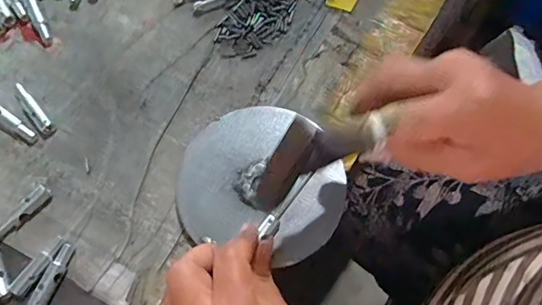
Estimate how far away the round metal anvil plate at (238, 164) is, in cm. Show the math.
Opposite edges: (175, 187), (347, 187)
Physical span ≈ 13.2 cm
Span in the image = 347 - 175 = 172 px
Focal length ≈ 460 px
Distance from the camera = focal length * physical span / span in the image = 460 * 13.2 / 172 = 35.3 cm
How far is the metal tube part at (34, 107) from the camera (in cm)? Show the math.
Opposite edges: (15, 84), (53, 132)
Physical span ≈ 4.9 cm
Span in the image = sqrt((53 - 15)^2 + (132 - 84)^2) = 61 px
Distance from the camera = focal length * physical span / span in the image = 460 * 4.9 / 61 = 37.0 cm
